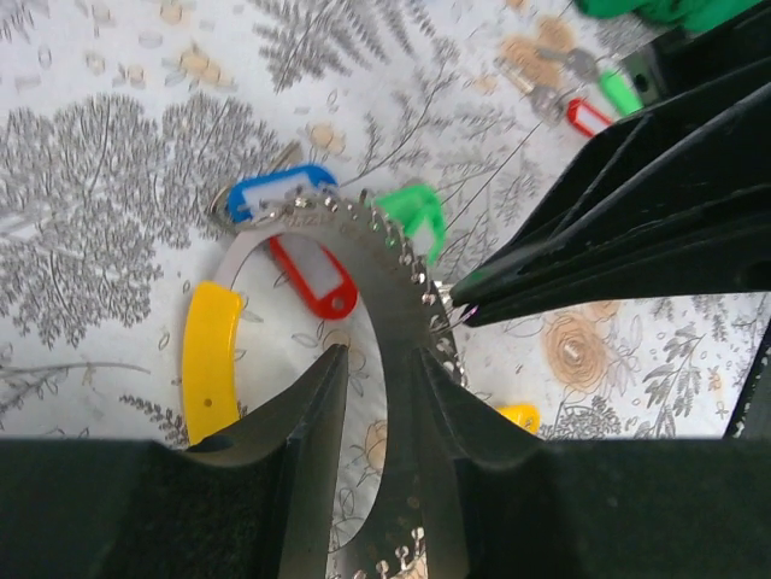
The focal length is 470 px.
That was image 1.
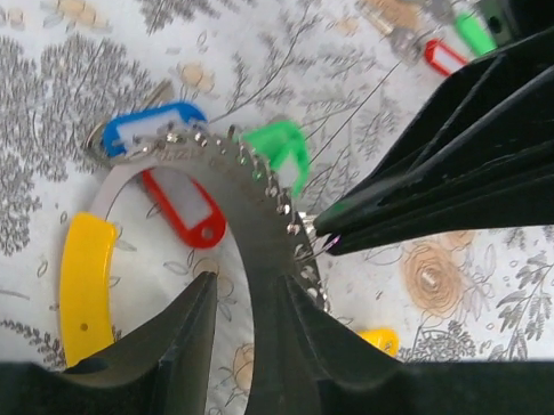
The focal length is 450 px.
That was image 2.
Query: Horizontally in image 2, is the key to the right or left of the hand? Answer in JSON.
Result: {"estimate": "right"}
